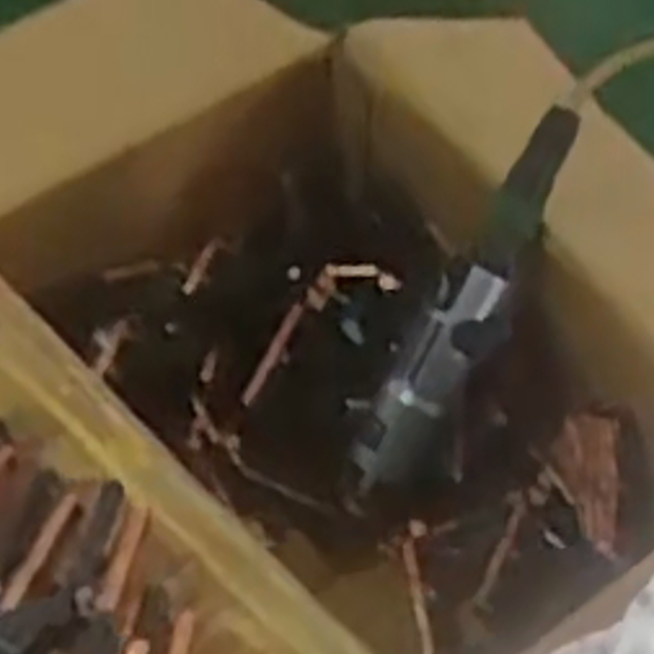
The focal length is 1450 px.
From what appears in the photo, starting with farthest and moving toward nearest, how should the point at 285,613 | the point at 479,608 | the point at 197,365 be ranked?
the point at 197,365 > the point at 479,608 > the point at 285,613

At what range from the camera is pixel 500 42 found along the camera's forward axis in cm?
88.0

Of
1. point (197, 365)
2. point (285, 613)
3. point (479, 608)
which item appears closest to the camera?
point (285, 613)

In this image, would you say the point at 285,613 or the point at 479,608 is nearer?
the point at 285,613

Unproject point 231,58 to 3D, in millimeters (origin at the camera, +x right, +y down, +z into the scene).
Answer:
(-53, -150, 836)

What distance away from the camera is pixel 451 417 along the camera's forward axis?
2.510ft

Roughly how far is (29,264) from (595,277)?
0.309 metres

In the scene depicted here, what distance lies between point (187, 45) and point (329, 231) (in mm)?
139

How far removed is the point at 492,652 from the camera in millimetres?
742

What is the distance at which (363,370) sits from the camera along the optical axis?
34.02 inches

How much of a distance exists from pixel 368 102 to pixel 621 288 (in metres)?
0.183

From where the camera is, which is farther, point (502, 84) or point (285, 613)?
point (502, 84)

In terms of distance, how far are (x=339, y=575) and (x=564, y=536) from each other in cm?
12.7

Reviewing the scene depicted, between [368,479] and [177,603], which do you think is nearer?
[177,603]

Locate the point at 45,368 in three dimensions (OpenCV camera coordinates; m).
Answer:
(-0.102, 0.015, 0.531)

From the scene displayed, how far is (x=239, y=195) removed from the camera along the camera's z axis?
0.857 m

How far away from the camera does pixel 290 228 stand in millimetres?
876

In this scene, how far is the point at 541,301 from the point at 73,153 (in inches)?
11.05

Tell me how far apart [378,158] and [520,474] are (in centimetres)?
20.7

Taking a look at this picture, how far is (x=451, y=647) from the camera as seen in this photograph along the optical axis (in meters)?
0.751

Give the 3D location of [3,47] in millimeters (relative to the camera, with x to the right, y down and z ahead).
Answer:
(-186, -159, 864)

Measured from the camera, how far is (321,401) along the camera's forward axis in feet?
2.804

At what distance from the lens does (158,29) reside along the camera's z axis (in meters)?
0.825
